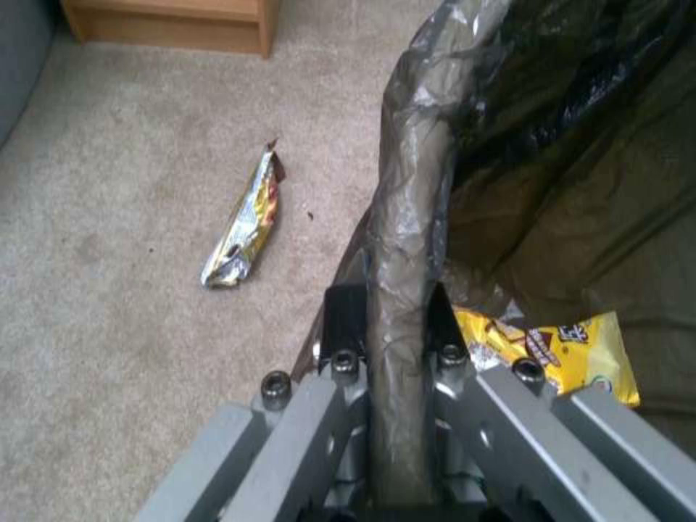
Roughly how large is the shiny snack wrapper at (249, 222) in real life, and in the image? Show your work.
Physical size ≈ 18.6 cm
Endpoints: (217, 286), (281, 163)
Apparent size = √((281 - 217)² + (286 - 163)²) = 139 px
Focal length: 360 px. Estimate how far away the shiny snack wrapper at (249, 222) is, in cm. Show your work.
Depth = focal length · physical size / apparent size = 360 · 18.6 / 139 = 48.2 cm
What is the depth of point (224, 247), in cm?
47.0
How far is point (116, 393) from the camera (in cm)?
38.0
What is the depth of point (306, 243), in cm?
50.2
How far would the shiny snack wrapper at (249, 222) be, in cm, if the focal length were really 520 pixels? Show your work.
Depth = focal length · physical size / apparent size = 520 · 18.6 / 139 = 69.6 cm
